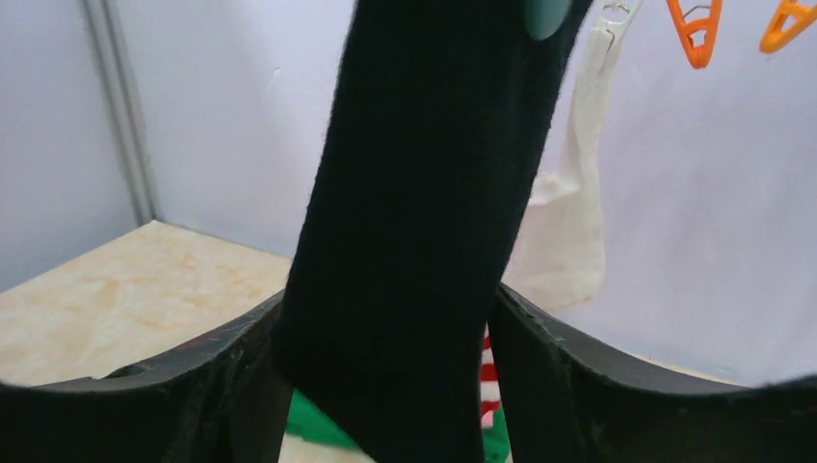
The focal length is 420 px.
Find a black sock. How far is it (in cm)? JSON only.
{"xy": [424, 193], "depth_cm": 9.1}
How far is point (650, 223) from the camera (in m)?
0.443
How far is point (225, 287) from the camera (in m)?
0.533
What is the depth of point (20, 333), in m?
0.435
